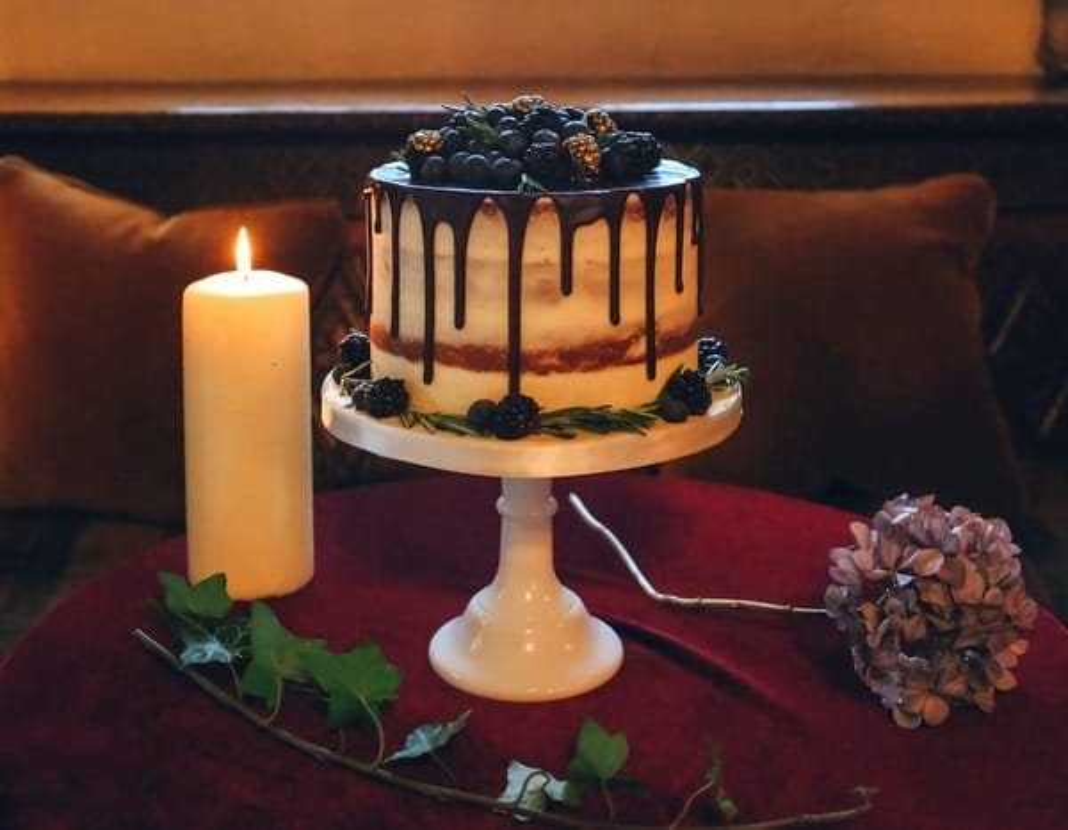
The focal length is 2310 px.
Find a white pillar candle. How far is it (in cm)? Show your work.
Position in the image: (246, 428)
Opposite edges: (242, 228), (253, 595)
Size in pixels = √((253 - 242)² + (595 - 228)²) = 367 px
True size ≈ 22.3 cm
Depth = focal length × true size / size in pixels = 2310 × 22.3 / 367 = 140.4 cm
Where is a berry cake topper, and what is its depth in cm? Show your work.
Position in the image: (529, 148)
Opposite edges: (404, 148), (659, 148)
Size in pixels = 659 - 404 = 255 px
True size ≈ 14.1 cm
Depth = focal length × true size / size in pixels = 2310 × 14.1 / 255 = 127.7 cm
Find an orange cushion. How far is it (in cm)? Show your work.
Position in the image: (858, 342)
Opposite edges: (801, 193), (915, 492)
Size in pixels = √((915 - 801)² + (492 - 193)²) = 320 px
True size ≈ 25.1 cm
Depth = focal length × true size / size in pixels = 2310 × 25.1 / 320 = 181.2 cm
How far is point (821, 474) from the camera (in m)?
1.83
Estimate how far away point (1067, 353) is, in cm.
200.6
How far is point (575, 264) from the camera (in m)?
1.25
